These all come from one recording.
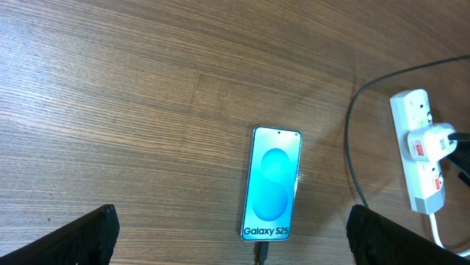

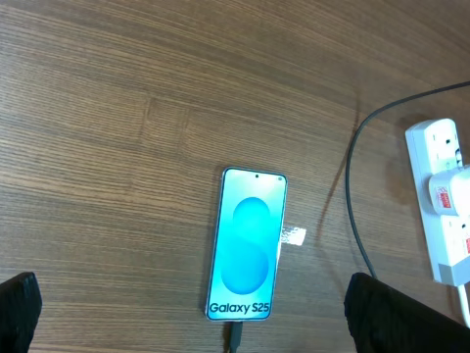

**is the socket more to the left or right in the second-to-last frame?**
Right

